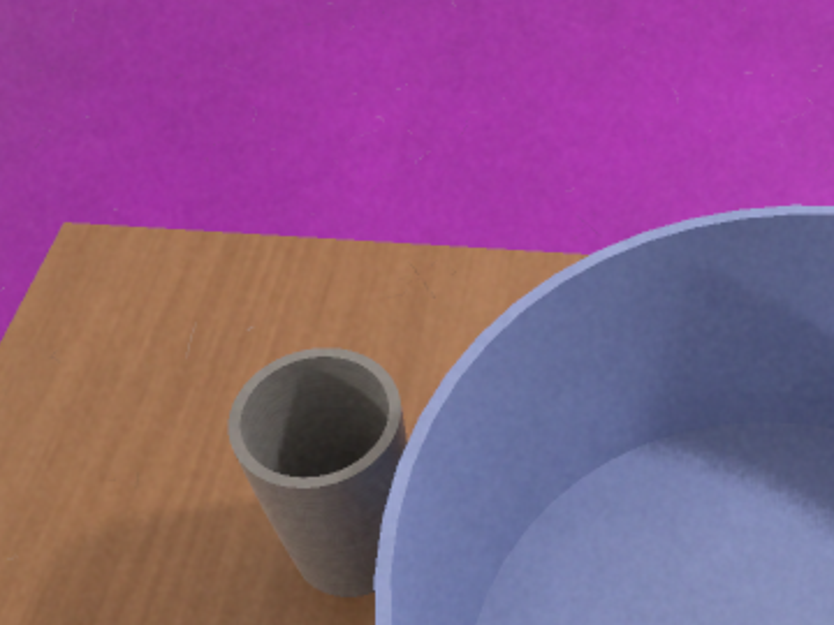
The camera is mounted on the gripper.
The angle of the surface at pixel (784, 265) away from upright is 2°.
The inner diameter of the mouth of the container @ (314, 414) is 3 centimetres.
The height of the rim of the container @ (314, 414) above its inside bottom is 6 centimetres.
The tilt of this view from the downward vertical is 42°.
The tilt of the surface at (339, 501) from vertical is 1°.
